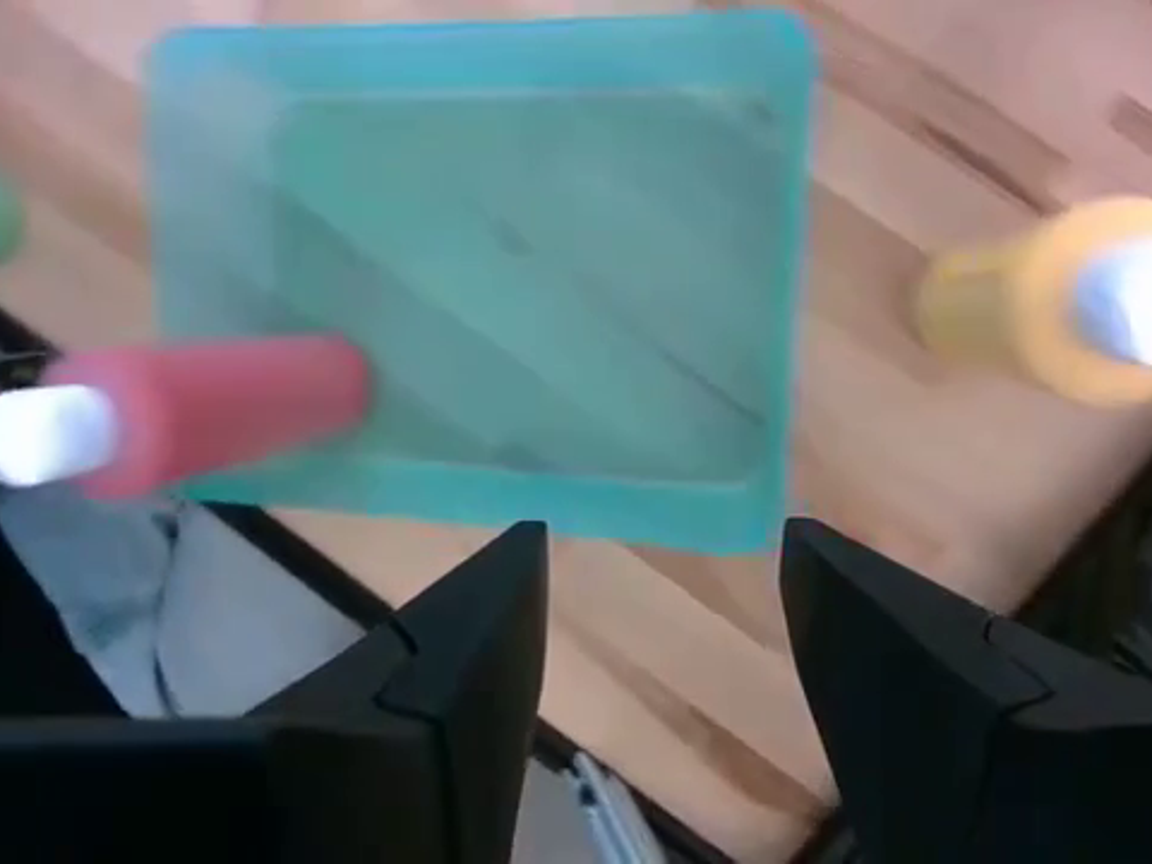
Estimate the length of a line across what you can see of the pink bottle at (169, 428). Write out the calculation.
Actual span ≈ 4.7 cm
Opposite edges: (164, 348), (173, 482)
Span in pixels = √((173 − 164)² + (482 − 348)²) = 134 px
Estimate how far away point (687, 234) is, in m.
0.33
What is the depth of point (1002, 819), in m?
0.06
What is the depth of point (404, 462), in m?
0.38
